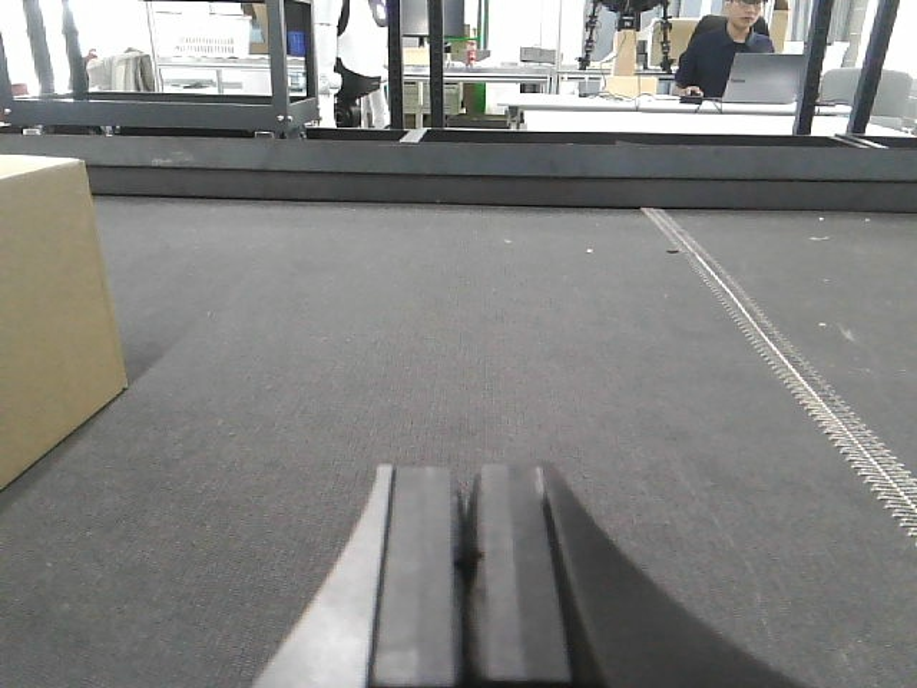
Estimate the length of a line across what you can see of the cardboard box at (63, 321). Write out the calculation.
True size ≈ 16.3 cm
Edges: (63, 159), (63, 437)
Apparent size = 437 − 159 = 278 px
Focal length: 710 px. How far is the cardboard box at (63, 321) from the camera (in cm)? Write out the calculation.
Depth = focal length × true size ÷ apparent size = 710 × 16.3 ÷ 278 = 41.6 cm
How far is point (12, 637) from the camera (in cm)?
28.6
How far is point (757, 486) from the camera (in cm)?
38.1
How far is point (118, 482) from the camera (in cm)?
38.1
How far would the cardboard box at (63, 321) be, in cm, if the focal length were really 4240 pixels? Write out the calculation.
Depth = focal length × true size ÷ apparent size = 4240 × 16.3 ÷ 278 = 248.6 cm
